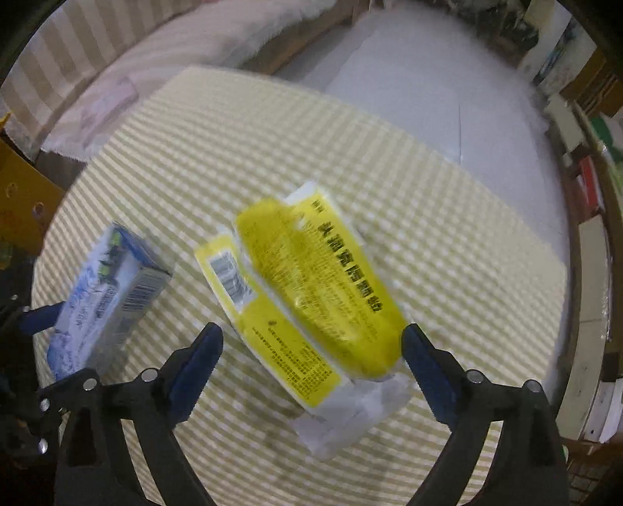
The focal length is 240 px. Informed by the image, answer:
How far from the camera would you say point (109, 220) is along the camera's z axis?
0.140 metres

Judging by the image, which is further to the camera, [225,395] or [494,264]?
[494,264]

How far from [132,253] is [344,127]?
167mm

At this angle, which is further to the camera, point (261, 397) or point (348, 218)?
point (348, 218)

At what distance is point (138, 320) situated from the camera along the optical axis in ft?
0.403

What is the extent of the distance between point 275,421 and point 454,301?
13.2 cm

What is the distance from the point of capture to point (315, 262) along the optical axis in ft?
0.348

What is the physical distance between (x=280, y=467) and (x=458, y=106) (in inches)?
46.99

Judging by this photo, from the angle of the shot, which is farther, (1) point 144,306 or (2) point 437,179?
(2) point 437,179

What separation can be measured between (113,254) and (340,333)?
0.129 m

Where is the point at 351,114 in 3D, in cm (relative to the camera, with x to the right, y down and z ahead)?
(3.2, -12.1, 16.6)

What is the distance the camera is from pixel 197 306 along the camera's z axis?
5.08 inches

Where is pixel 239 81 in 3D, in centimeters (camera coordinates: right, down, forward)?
(-7.1, -17.6, 17.6)

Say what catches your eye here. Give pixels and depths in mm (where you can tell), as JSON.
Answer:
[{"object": "box", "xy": [104, 295]}, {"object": "crumpled yellow packet", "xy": [311, 287], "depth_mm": 102}]

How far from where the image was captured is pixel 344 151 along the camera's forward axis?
156 millimetres

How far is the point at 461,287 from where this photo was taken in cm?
13.6

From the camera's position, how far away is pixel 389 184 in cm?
15.1

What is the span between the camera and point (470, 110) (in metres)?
0.721
